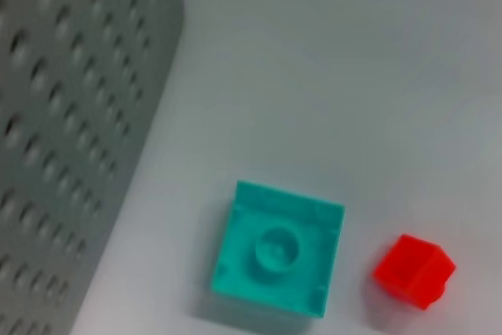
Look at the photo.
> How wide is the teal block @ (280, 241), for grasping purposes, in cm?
3.1 cm.
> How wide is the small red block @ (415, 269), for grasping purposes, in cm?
1.8 cm.
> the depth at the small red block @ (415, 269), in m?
0.194 m.
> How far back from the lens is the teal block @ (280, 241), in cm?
20.2 cm.
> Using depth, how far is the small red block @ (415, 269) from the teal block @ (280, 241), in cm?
3.8 cm.
